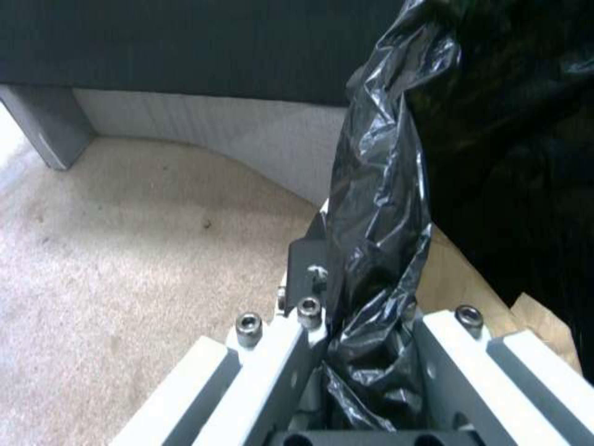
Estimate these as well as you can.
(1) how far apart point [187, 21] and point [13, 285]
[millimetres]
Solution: 473 mm
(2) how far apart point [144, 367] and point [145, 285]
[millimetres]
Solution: 112 mm
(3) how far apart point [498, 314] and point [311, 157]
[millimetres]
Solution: 320 mm
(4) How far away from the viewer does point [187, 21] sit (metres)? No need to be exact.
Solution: Depth: 0.37 m.
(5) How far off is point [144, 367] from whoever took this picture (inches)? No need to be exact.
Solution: Roughly 17 in.
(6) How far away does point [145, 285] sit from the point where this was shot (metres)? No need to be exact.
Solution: 0.50 m.
